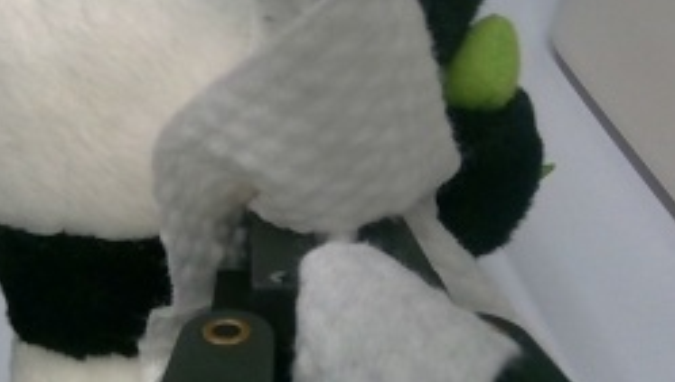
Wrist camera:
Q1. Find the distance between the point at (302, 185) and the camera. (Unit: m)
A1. It's 0.098 m away.

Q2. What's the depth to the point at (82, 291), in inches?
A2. Its depth is about 5.3 in.

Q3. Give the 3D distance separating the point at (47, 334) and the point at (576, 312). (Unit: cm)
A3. Best guess: 21.6 cm.

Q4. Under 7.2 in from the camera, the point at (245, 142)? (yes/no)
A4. yes

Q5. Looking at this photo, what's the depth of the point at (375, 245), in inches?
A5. Around 3.8 in.

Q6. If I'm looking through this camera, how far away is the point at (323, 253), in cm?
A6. Depth: 8.5 cm.

